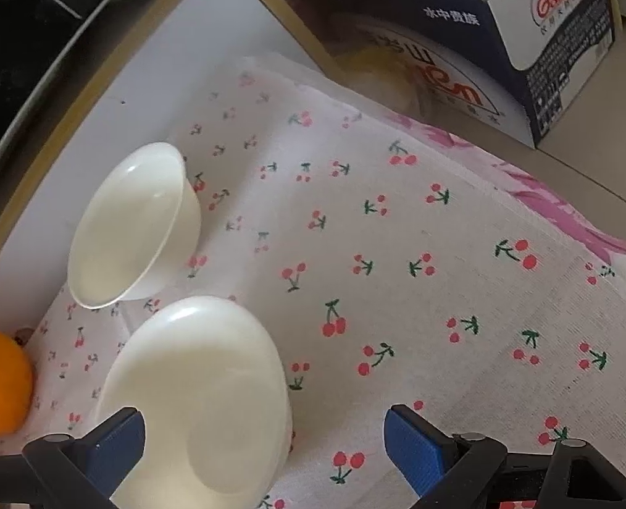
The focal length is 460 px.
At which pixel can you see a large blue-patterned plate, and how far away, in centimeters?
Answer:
not in the image
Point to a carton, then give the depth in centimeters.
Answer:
x=529, y=37, 41.5 centimeters
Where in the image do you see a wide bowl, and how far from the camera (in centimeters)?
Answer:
x=201, y=407, 23.3 centimeters
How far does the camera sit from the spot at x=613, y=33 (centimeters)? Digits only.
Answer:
50.8
